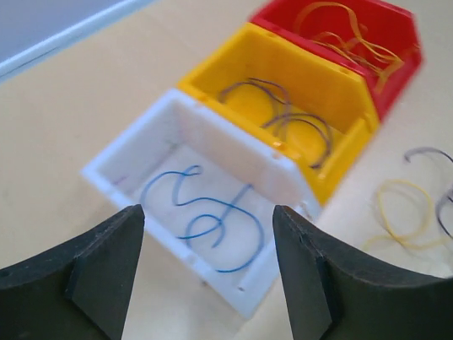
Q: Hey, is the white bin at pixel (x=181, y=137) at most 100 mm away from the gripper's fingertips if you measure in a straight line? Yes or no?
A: no
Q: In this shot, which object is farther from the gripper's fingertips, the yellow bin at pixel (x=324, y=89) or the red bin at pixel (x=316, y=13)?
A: the red bin
